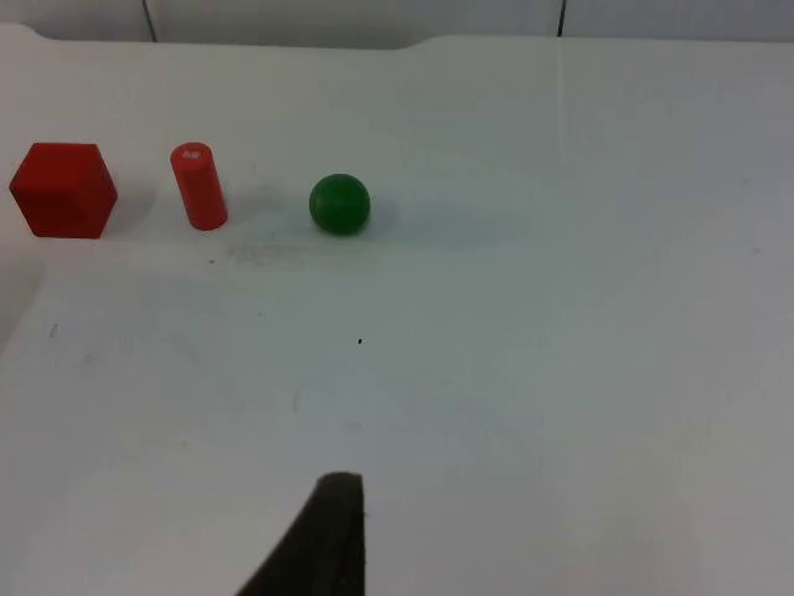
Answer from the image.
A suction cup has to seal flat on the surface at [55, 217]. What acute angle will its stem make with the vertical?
87°
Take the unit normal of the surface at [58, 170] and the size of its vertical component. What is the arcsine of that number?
89°
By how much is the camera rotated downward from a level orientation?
48°
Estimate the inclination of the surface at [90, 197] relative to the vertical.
3°
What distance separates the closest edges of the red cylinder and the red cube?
5.9 cm
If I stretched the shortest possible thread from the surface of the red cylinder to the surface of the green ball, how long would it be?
6.4 cm
